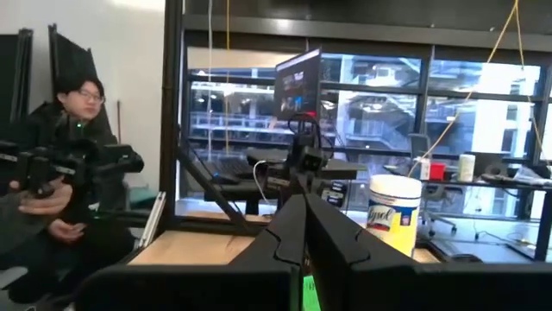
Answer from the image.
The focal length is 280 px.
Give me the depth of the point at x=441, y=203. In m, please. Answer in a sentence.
From the viewpoint of this photo, the point at x=441, y=203 is 3.66 m away.
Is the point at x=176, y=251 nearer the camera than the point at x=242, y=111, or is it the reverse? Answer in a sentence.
Of the point at x=176, y=251 and the point at x=242, y=111, the one in front from the camera's view is the point at x=176, y=251.
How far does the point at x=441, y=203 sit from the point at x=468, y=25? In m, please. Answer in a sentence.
The 3D distance between the point at x=468, y=25 and the point at x=441, y=203 comes to 2.36 m.
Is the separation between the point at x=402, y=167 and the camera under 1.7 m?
no
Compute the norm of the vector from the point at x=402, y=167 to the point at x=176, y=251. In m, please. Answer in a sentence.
As the crow flies, the point at x=402, y=167 to the point at x=176, y=251 is 3.63 m.
